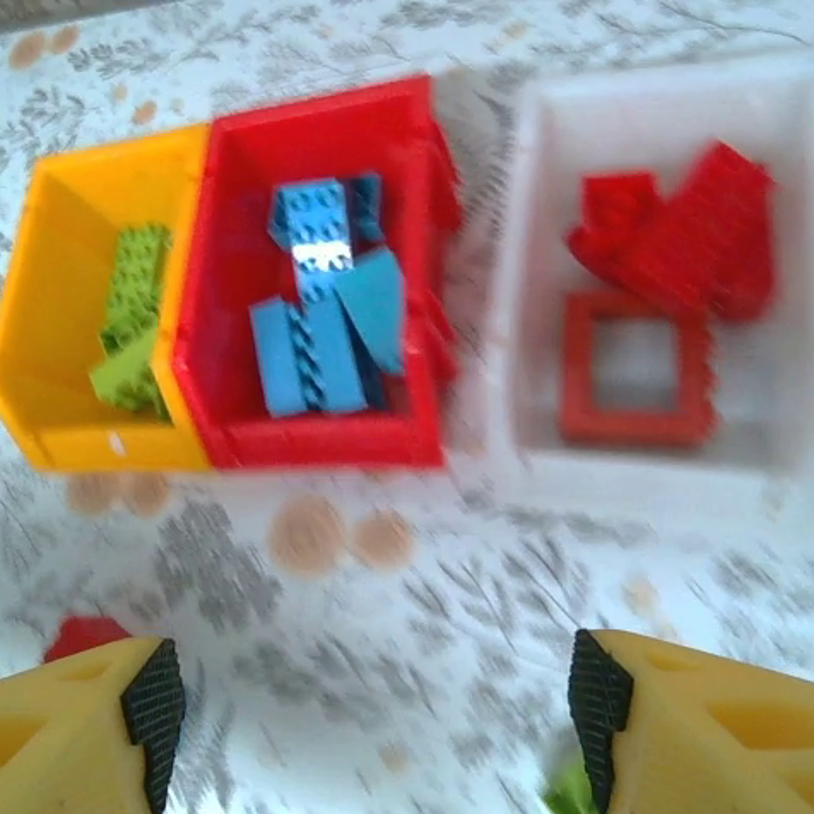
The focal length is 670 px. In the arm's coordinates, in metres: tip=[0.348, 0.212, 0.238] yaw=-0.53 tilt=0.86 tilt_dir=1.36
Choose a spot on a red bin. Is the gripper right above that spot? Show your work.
Red bin: pixel (329, 448)
Where the gripper would land: (549, 663)
Gap right in the image ≈ -0.086 m
Gap up in the image ≈ 0.096 m
Image right, in the arm's axes = (cos(yaw), sin(yaw)) = (cos(-0.53), sin(-0.53)) = (0.863, -0.506)
Image up, in the arm's axes = (-sin(yaw), cos(yaw)) = (0.506, 0.863)
Move = gap right * image right + gap up * image up = -0.086 * (0.863, -0.506) + 0.096 * (0.506, 0.863) = (-0.026, 0.126) m
New position = tip + move = (0.348, 0.212) + (-0.026, 0.126) = (0.322, 0.338) m
Distance to move = sqrt((-0.026)^2 + 0.126^2) = 0.129 m
Lined up (within 0.02 m)? 0.129 >= 0.02, so no
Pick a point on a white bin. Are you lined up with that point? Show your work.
White bin: pixel (534, 308)
Where the gripper would land: (549, 663)
Gap right in the image ≈ 0.014 m (measured parallel to the ground, though from here the point appears left of the landing spot)
Gap up in the image ≈ 0.144 m
Image right, in the arm's axes = (cos(yaw), sin(yaw)) = (cos(-0.53), sin(-0.53)) = (0.863, -0.506)
Image up, in the arm's axes = (-sin(yaw), cos(yaw)) = (0.506, 0.863)
Move = gap right * image right + gap up * image up = 0.014 * (0.863, -0.506) + 0.144 * (0.506, 0.863) = (0.085, 0.117) m
New position = tip + move = (0.348, 0.212) + (0.085, 0.117) = (0.433, 0.329) m
Distance to move = sqrt(0.085^2 + 0.117^2) = 0.145 m
Lined up (within 0.02 m)? 0.145 >= 0.02, so no
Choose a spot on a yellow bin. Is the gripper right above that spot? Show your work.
Yellow bin: pixel (55, 257)
Where the gripper would land: (549, 663)
Gap right in the image ≈ -0.252 m
Gap up in the image ≈ 0.227 m
Image right, in the arm's axes = (cos(yaw), sin(yaw)) = (cos(-0.53), sin(-0.53)) = (0.863, -0.506)
Image up, in the arm's axes = (-sin(yaw), cos(yaw)) = (0.506, 0.863)
Move = gap right * image right + gap up * image up = -0.252 * (0.863, -0.506) + 0.227 * (0.506, 0.863) = (-0.103, 0.323) m
New position = tip + move = (0.348, 0.212) + (-0.103, 0.323) = (0.245, 0.535) m
Distance to move = sqrt((-0.103)^2 + 0.323^2) = 0.339 m
Lined up (within 0.02 m)? 0.339 >= 0.02, so no
